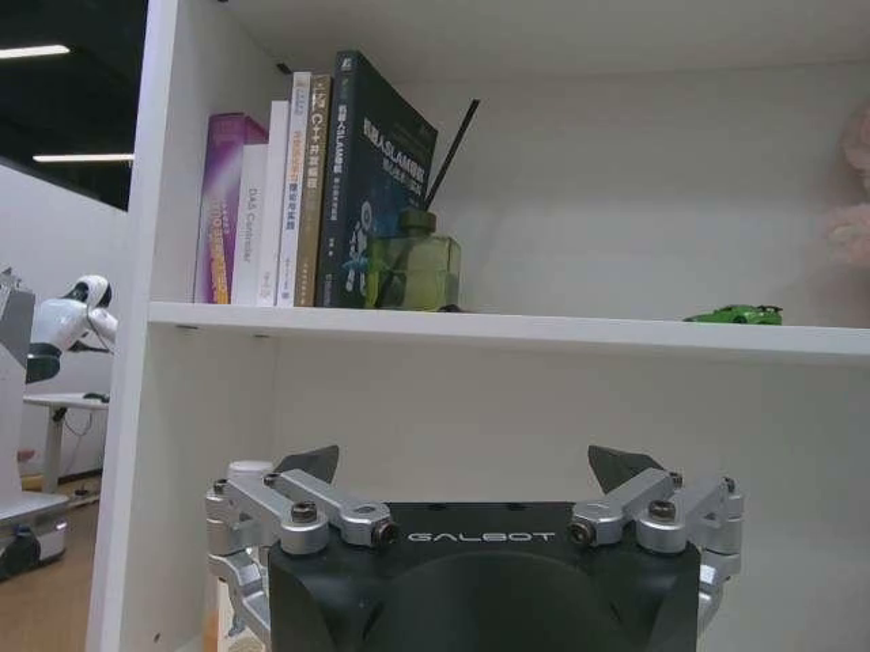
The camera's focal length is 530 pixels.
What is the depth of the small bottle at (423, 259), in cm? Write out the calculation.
Physical size ≈ 9.2 cm
Edge pixels: (369, 256), (458, 261)
Size in the image = √((458 - 369)² + (261 - 256)²) = 89 px
Distance = focal length · physical size / size in the image = 530 · 9.2 / 89 = 54.8 cm
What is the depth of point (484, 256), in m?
0.65
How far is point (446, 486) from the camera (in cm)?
64.0
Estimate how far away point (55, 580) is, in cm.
227.8
